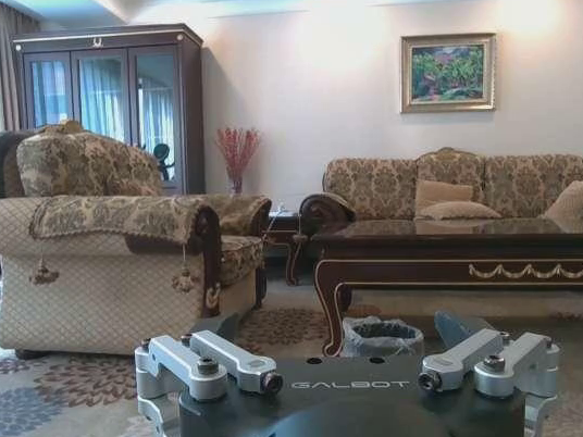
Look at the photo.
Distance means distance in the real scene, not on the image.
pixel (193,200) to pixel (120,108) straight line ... 2.73 meters
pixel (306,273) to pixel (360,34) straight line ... 2.16 meters
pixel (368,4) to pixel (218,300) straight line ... 3.14 meters
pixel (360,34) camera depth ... 3.78 meters
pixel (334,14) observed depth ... 3.81 meters
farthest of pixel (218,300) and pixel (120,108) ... pixel (120,108)
